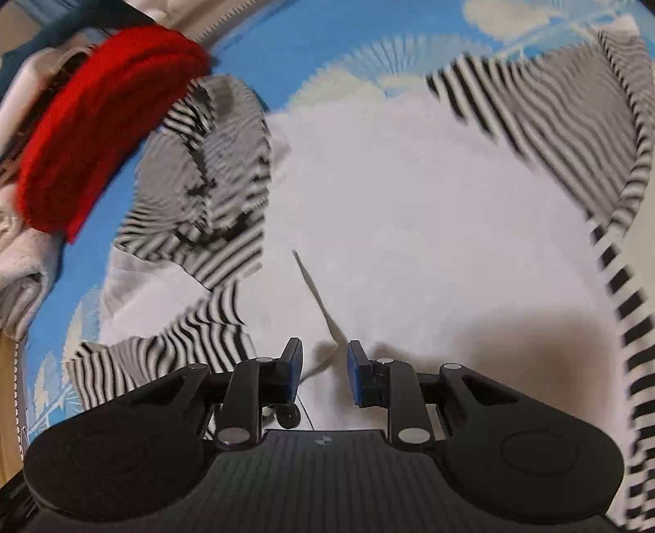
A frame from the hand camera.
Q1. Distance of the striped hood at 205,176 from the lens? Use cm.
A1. I'd estimate 36.5 centimeters.

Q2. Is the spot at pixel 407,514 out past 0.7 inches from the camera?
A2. Yes.

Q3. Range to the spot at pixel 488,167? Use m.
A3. Depth: 0.209 meters.

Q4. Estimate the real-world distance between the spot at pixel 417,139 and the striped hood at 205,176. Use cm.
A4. Estimated: 26.5 centimeters.

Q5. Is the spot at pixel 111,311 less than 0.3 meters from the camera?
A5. No.

